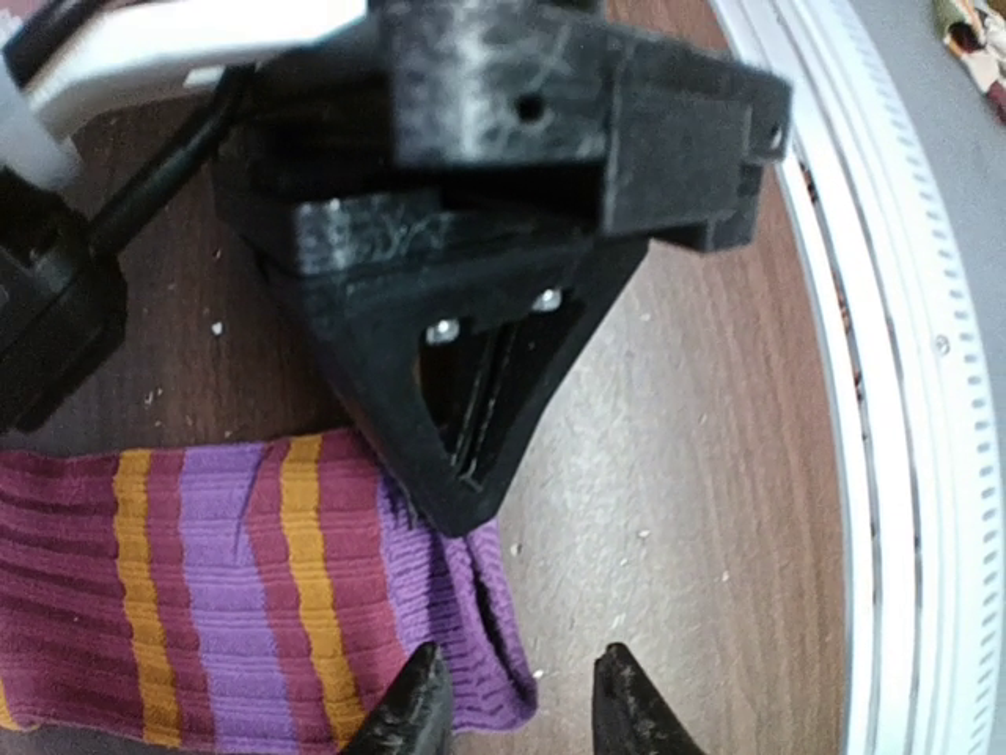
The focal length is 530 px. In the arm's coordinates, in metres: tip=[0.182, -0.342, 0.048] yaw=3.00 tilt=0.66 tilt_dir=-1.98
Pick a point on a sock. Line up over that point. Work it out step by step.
Sock: pixel (222, 598)
Going straight down, the gripper lands at: (494, 627)
Gap right in the image ≈ -0.070 m
Gap up in the image ≈ 0.005 m
Image right, in the arm's axes = (cos(yaw), sin(yaw)) = (cos(3.00), sin(3.00)) = (-0.990, 0.141)
Image up, in the arm's axes = (-sin(yaw), cos(yaw)) = (-0.141, -0.990)
Move = gap right × image right + gap up × image up = -0.070 × (-0.990, 0.141) + 0.005 × (-0.141, -0.990) = (0.069, -0.015) m
Goal = tip + move = (0.182, -0.342) + (0.069, -0.015) = (0.251, -0.357) m
Length of the move = √(0.069² + (-0.015)²) = 0.071 m
Lined up before the move (within 0.02 m)? 0.071 ≥ 0.02, so no
